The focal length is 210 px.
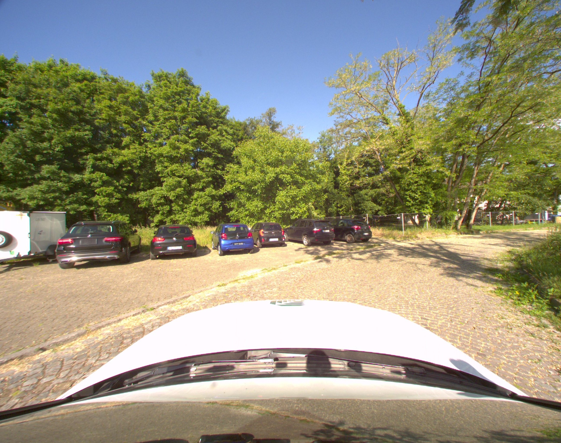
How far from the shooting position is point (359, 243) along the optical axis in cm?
1403

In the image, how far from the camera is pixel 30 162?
56.8 ft

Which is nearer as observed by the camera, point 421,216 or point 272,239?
point 272,239

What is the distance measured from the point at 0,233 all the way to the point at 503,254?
18.8m

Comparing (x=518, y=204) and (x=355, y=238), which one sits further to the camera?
(x=518, y=204)

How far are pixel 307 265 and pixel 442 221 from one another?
60.6ft

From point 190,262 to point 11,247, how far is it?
600 cm

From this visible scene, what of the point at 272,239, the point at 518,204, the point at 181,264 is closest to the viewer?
the point at 181,264

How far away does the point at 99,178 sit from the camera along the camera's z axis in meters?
17.2

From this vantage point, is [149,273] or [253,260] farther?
[253,260]

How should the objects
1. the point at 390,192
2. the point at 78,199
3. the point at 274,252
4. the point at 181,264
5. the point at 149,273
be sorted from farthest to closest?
the point at 390,192 > the point at 78,199 > the point at 274,252 > the point at 181,264 > the point at 149,273

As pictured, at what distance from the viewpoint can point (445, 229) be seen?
19.2m

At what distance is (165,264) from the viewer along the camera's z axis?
7.75m

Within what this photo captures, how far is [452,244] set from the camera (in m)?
12.3

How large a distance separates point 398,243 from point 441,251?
337cm

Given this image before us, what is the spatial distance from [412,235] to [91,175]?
86.3 feet

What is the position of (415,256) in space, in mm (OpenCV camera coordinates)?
(5356, 1464, 8586)

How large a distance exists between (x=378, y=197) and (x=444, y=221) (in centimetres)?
1710

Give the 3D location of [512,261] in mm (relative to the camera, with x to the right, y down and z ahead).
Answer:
(7829, 1386, 7197)

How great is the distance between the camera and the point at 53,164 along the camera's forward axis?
17.2m

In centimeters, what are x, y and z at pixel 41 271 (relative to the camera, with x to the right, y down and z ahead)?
(-778, 161, 671)

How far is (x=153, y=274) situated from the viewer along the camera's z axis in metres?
6.37

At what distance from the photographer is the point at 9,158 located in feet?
46.0
